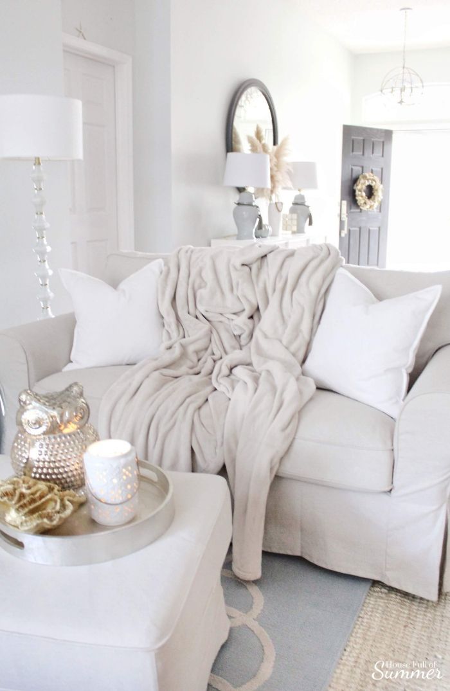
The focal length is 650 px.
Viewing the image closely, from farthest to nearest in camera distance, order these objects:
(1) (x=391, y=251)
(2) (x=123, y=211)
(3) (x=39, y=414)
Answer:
1. (1) (x=391, y=251)
2. (2) (x=123, y=211)
3. (3) (x=39, y=414)

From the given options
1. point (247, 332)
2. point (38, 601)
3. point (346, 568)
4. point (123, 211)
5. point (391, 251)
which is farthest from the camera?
point (391, 251)

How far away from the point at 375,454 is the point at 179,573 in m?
0.79

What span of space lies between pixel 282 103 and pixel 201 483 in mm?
5048

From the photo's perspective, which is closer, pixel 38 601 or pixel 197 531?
pixel 38 601

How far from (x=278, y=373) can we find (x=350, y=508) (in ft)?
1.58

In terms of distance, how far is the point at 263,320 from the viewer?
2.38m

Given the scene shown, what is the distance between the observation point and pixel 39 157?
9.43 feet

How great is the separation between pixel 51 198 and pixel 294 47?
3568 mm

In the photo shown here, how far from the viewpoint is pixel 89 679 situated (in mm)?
1093

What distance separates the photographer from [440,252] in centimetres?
947

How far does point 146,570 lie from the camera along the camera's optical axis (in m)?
1.22

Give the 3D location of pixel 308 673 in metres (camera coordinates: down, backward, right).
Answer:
(0.79, -1.56, 0.20)

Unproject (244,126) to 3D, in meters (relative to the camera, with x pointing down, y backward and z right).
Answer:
(-1.75, -5.18, 0.16)

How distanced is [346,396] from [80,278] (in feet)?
3.80

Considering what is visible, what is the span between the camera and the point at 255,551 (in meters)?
1.91

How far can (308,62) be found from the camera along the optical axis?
6.43 m

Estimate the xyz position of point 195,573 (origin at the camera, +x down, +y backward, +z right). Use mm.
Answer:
(444, -1260, -58)

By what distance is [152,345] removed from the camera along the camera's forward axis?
8.17 feet

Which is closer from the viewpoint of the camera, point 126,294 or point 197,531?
point 197,531

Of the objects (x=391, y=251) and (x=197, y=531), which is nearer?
(x=197, y=531)

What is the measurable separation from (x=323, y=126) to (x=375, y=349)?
218 inches

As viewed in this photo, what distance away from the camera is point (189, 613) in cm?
121
